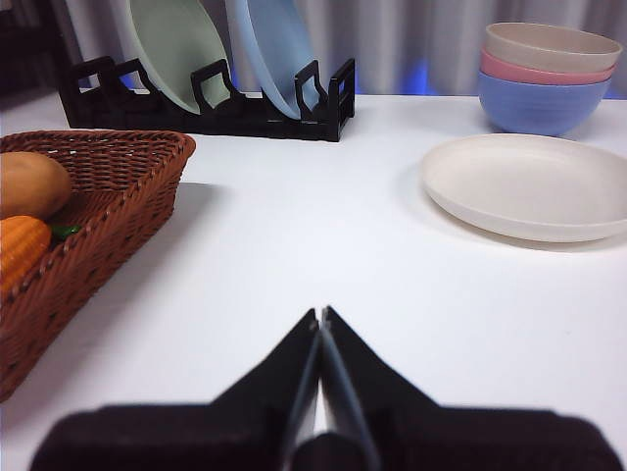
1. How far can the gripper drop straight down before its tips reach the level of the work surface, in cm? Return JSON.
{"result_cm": 10.9}
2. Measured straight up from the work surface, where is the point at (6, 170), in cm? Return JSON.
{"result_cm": 7.1}
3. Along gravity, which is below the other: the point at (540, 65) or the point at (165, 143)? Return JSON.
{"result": "point at (165, 143)"}
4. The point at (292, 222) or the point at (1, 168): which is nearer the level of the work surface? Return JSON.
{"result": "point at (292, 222)"}
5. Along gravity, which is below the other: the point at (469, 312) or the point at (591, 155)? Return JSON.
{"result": "point at (469, 312)"}
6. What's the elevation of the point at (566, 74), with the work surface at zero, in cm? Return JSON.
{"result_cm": 8.6}
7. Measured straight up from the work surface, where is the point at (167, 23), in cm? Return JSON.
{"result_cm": 12.7}
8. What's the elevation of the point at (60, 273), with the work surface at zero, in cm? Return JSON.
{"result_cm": 6.2}
